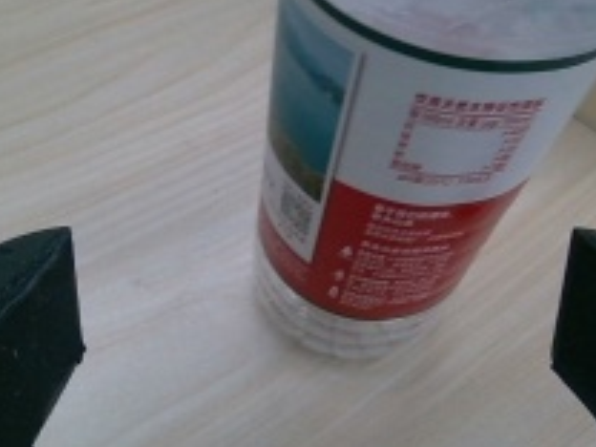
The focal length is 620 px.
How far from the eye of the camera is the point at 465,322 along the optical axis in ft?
0.691

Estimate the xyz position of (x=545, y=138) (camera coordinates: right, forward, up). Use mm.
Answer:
(46, 118, 16)

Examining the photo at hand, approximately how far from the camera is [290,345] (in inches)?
7.93

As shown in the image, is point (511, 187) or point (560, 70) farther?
point (511, 187)

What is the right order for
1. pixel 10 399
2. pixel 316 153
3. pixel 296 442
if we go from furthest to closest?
pixel 296 442 > pixel 316 153 > pixel 10 399

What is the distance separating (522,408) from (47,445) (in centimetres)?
14.4

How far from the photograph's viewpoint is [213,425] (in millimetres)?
185

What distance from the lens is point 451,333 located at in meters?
0.208

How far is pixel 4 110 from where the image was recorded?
0.251 m

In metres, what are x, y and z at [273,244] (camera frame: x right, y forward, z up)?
(-0.007, 0.166, -0.006)

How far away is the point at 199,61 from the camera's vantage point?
10.80 inches

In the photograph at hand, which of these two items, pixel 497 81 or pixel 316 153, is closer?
pixel 497 81

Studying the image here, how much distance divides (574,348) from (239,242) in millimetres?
142

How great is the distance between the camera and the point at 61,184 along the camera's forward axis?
0.231 meters

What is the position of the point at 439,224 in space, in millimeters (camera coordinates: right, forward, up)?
(29, 132, 0)

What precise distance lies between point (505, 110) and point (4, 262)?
81mm

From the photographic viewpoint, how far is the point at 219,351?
0.198 meters

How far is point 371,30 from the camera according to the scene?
98 millimetres

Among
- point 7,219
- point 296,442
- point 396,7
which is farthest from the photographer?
point 7,219

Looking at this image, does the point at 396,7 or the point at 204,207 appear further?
the point at 204,207

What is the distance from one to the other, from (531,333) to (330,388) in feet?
0.232

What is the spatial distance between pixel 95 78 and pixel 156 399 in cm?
14.6

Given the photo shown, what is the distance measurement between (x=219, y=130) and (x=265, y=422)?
120 millimetres
